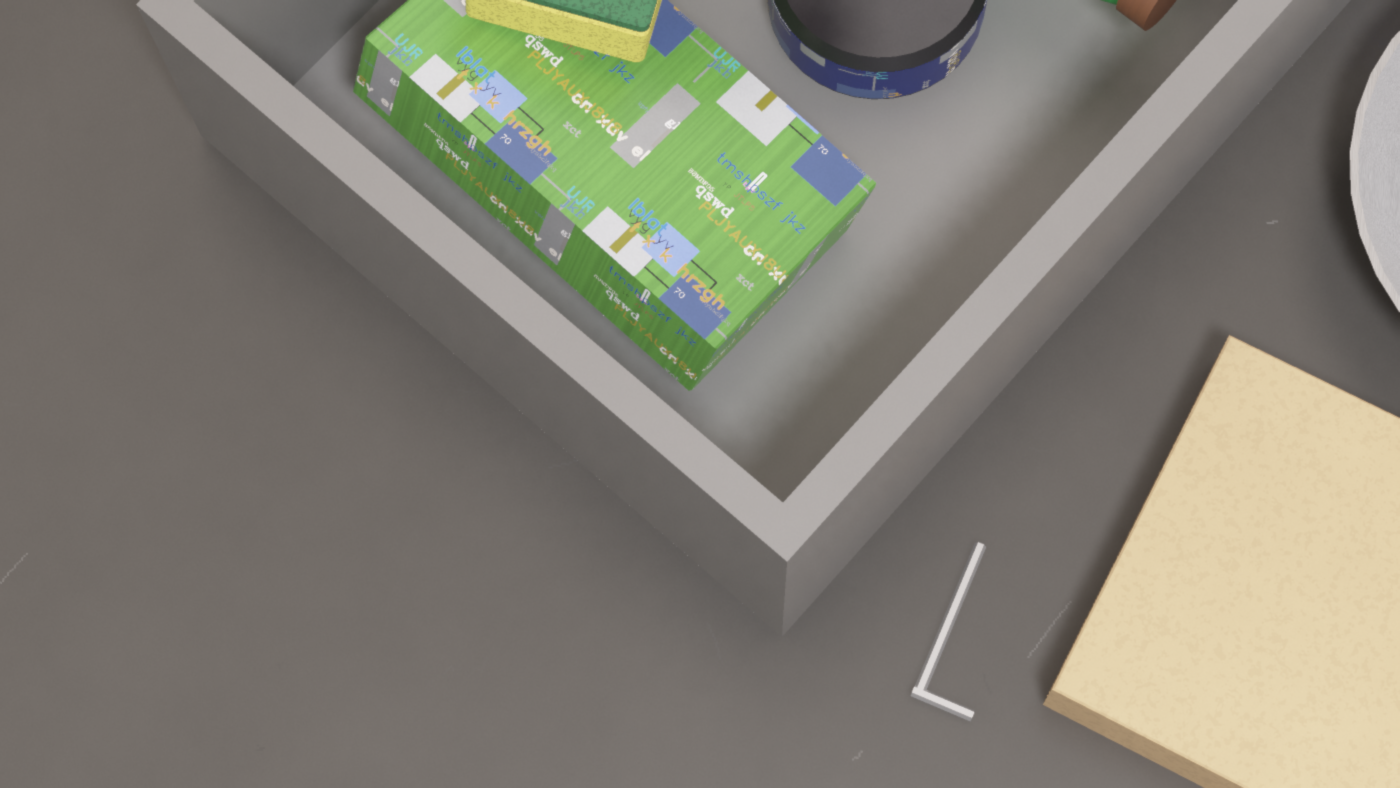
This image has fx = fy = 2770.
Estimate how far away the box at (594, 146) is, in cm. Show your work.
Physical span ≈ 10.3 cm
Opposite edges: (515, 236), (699, 28)
Span in the image = √((699 - 515)² + (236 - 28)²) = 278 px
Depth = focal length × physical span / span in the image = 2770 × 10.3 / 278 = 102.6 cm
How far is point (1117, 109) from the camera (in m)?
1.070
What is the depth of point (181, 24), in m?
0.958
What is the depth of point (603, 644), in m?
1.015
